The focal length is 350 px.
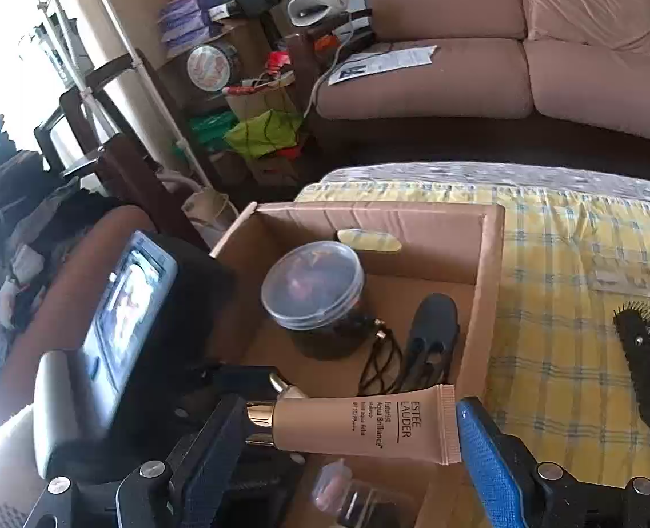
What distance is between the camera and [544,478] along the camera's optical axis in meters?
0.057

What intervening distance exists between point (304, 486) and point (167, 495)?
0.189 metres

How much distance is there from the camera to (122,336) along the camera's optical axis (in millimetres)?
124

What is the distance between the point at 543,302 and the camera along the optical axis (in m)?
0.256

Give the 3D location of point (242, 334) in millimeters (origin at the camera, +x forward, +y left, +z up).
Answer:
(320, 79, -65)

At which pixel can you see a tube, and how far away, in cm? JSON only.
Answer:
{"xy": [359, 427], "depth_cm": 10.8}

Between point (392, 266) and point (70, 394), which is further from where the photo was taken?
point (392, 266)

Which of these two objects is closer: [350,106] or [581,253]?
[581,253]

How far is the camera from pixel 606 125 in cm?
59.9

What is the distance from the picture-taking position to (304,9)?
0.948 m

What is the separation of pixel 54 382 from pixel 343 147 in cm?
104.6

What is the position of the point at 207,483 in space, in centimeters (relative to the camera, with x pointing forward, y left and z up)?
(7.3, 3.1, -5.4)

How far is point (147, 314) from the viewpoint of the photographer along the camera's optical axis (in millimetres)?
118

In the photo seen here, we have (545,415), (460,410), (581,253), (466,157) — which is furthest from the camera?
(466,157)

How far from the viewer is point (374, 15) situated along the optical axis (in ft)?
3.794

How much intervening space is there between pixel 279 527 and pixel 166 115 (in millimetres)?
1147

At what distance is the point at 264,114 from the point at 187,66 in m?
0.630

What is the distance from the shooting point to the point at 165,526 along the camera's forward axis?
5.2 cm
